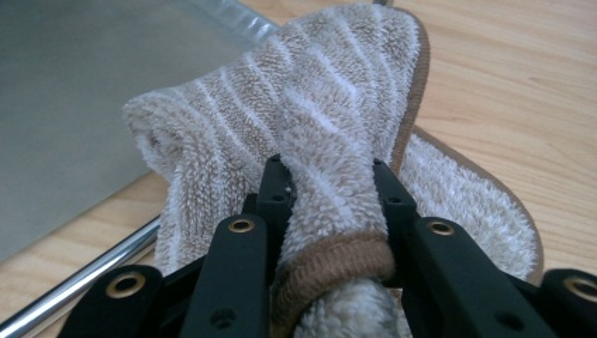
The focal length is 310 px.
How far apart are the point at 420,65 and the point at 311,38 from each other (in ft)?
0.16

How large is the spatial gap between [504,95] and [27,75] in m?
0.29

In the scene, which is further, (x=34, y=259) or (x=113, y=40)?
(x=113, y=40)

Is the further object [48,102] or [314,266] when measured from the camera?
[48,102]

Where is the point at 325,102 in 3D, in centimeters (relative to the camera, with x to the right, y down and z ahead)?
(1.0, -2.3, 10.4)

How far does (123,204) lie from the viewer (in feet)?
0.43

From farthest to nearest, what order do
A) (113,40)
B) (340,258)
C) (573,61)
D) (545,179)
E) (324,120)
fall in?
(573,61), (113,40), (545,179), (324,120), (340,258)

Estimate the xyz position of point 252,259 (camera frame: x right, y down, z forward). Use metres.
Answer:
(-0.009, 0.018, 0.062)

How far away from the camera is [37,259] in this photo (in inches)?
4.55

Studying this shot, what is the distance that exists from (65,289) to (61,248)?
18mm

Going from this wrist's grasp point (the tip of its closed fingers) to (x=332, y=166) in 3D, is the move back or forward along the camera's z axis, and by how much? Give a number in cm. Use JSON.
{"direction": "back", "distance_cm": 2.6}

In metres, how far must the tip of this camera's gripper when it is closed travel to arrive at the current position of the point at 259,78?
0.06

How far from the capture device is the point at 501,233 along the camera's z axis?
0.10 m

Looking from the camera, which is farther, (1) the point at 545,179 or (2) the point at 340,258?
(1) the point at 545,179

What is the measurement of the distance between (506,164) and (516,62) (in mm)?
105

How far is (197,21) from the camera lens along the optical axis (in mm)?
218

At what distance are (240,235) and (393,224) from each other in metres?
0.04

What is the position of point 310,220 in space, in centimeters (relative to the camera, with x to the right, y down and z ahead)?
(0.3, 1.3, 7.5)

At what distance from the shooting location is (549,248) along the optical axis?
0.442 ft

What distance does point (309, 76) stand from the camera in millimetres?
119

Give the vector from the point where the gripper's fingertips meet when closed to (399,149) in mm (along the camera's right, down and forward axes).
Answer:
(33, -14, 15)

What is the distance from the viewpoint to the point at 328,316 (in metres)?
0.06

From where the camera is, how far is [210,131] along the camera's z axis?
116 millimetres

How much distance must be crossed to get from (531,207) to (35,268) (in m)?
0.21

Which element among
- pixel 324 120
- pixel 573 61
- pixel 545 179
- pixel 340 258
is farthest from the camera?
pixel 573 61

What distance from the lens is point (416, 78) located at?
0.13 metres

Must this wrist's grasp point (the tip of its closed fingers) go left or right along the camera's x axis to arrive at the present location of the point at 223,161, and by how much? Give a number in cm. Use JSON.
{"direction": "left", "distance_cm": 3.6}
